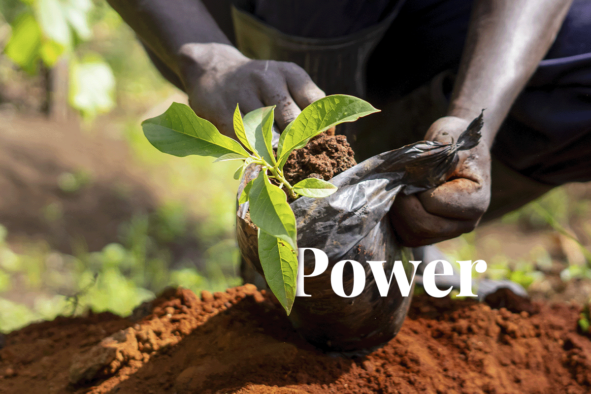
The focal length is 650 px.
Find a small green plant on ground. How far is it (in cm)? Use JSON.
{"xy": [262, 153], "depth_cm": 52.1}
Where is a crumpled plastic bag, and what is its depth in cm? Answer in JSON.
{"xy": [358, 242], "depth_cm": 54.0}
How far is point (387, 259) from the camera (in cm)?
57.2
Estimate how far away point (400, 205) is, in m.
0.574
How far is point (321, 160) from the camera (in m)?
0.550
